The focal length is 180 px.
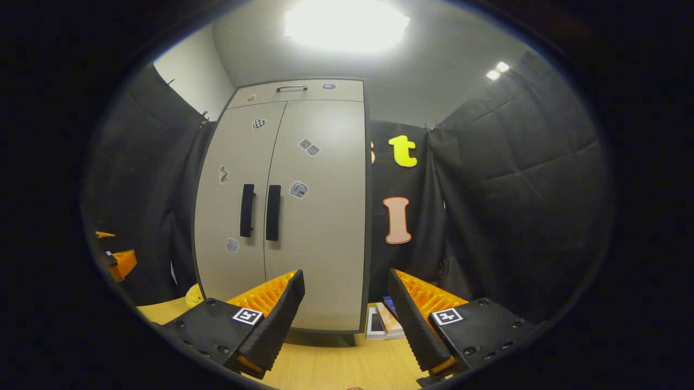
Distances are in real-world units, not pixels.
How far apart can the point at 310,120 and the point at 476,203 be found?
0.863 metres

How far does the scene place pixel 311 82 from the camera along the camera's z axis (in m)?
0.495

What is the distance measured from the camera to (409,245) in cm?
108.0

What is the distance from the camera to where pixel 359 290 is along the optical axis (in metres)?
0.391

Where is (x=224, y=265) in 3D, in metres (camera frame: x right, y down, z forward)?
(-0.358, 0.217, 0.378)

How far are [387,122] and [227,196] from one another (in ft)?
4.018

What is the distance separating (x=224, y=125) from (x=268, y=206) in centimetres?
38.9

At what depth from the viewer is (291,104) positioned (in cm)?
46.8

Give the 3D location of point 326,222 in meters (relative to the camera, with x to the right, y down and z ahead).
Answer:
(-0.052, 0.064, 0.414)

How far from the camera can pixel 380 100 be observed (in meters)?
1.365

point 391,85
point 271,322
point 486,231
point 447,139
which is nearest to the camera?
point 271,322

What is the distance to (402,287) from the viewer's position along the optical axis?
10.7 cm

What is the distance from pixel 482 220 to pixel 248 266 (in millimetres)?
997

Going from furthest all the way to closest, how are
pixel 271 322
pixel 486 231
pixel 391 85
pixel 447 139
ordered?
pixel 391 85, pixel 447 139, pixel 486 231, pixel 271 322

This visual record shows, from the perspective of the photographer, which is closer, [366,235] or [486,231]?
[366,235]

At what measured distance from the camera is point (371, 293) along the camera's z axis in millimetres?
1057

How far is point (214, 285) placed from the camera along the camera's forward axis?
36.4 centimetres

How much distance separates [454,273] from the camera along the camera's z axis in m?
0.798

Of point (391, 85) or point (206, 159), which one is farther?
point (391, 85)

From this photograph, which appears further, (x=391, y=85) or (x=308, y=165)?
(x=391, y=85)

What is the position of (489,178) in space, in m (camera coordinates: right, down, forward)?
(0.681, -0.114, 0.630)

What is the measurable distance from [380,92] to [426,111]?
491 millimetres

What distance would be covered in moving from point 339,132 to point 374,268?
993mm
